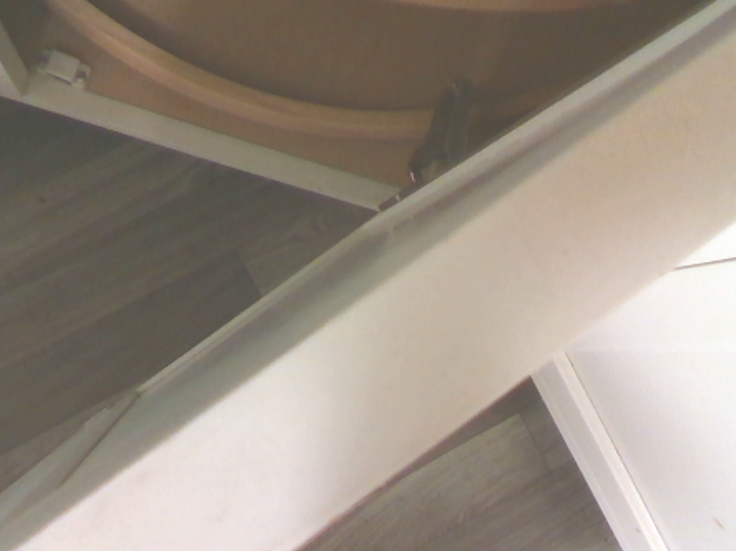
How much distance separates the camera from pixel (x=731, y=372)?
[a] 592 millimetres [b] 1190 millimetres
a

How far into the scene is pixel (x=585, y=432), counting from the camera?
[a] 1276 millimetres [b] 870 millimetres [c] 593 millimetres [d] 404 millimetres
b

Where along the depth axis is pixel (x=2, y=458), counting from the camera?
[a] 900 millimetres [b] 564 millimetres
a

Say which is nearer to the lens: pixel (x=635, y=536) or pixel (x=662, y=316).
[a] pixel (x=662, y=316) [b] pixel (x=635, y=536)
a

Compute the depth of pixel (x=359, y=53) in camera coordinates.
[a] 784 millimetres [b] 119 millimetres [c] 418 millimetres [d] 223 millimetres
a

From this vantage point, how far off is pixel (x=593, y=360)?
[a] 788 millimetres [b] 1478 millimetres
a

